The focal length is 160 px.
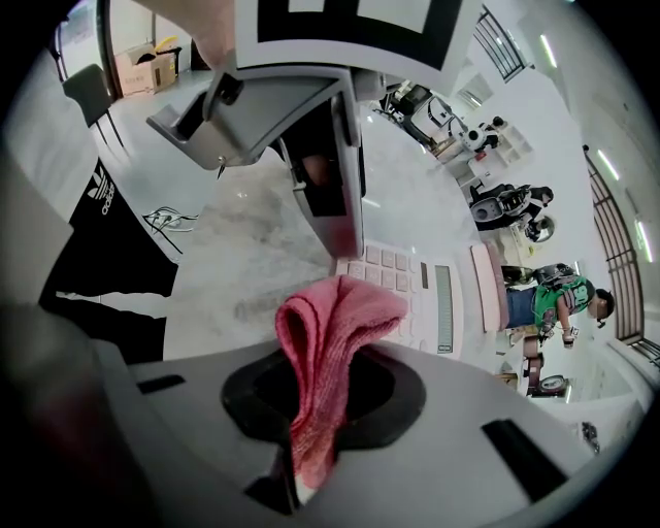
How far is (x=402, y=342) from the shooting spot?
12.6 cm

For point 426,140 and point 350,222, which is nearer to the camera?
point 350,222

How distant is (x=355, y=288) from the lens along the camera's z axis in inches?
3.93

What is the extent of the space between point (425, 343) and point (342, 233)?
14.1 centimetres

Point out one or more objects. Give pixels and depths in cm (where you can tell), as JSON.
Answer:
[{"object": "folded pink-red cloth", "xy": [331, 340]}, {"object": "lowest keys", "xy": [401, 261], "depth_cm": 15.6}]

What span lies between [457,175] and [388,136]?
399.2 centimetres

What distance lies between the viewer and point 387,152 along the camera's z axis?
274 mm

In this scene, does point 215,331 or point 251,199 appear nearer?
point 215,331

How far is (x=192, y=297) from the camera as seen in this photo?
0.091 meters

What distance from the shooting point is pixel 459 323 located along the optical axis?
13.7 centimetres

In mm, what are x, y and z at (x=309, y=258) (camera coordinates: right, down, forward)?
(-18, 0, 139)

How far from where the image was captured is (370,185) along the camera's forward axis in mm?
209

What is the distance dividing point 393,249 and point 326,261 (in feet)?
0.244

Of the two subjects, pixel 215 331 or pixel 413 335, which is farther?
pixel 413 335

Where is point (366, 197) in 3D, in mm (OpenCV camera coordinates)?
(50, -82, 196)

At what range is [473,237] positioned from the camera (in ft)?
1.224

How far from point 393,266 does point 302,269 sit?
9.0 centimetres

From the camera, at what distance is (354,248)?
0.110 metres
